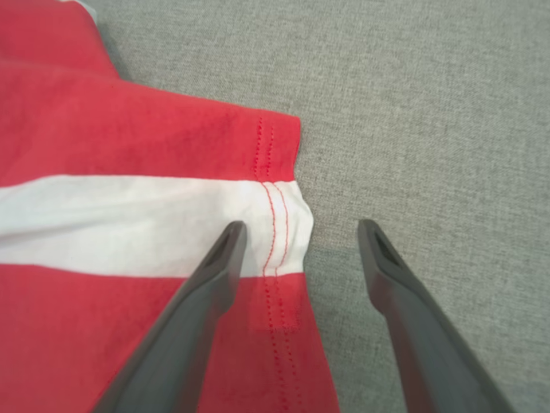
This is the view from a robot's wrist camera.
[request] How far do you reckon the surface at (382,256) is from the stitched leg hem at (268,143), in cm?
[reply] 6.5 cm
[request] i need the depth for the surface at (70,189)
In cm, please.
[reply] 11.1 cm
[request] Camera distance of the stitched leg hem at (268,143), in cm?
[reply] 12.0 cm
[request] What's the depth to the surface at (420,80), in cm?
[reply] 12.8 cm
[request] Pick the nearer of the surface at (183,159) and the surface at (382,256).
[reply] the surface at (382,256)
[request] Estimate depth: the surface at (316,203). In cm, please.
[reply] 12.3 cm
